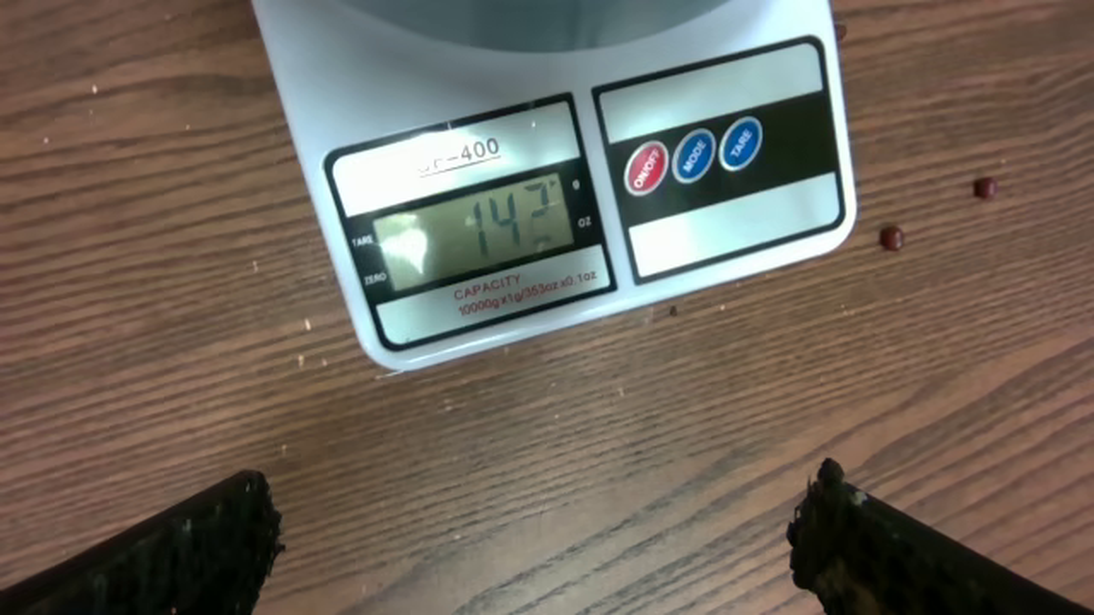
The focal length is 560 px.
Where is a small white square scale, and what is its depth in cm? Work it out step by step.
Position in the image: (559, 187)
Opposite edges: (310, 187), (844, 122)
Size in the image = √((844 − 310)² + (187 − 122)²) = 538 px
Real size ≈ 15.1 cm
Distance = focal length × real size ÷ size in the image = 560 × 15.1 ÷ 538 = 15.7 cm
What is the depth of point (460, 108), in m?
0.146
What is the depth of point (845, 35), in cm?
17.8
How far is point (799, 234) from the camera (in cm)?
16.5
